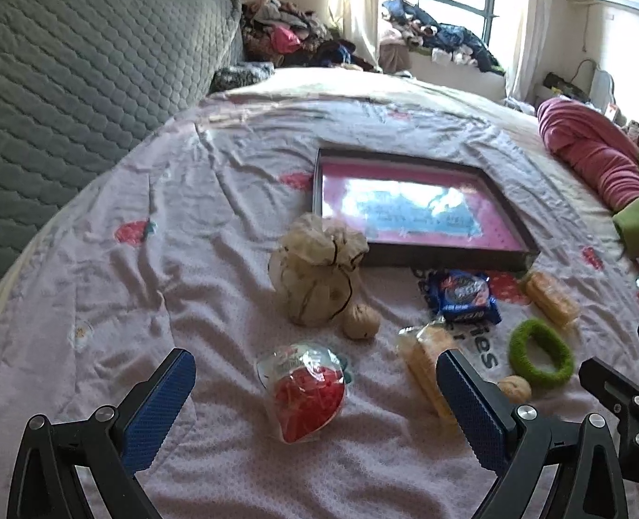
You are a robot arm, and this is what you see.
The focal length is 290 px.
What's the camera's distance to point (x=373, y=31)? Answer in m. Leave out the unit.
1.837
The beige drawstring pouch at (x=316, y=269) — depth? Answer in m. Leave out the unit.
0.249
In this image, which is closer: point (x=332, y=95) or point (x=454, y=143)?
point (x=454, y=143)
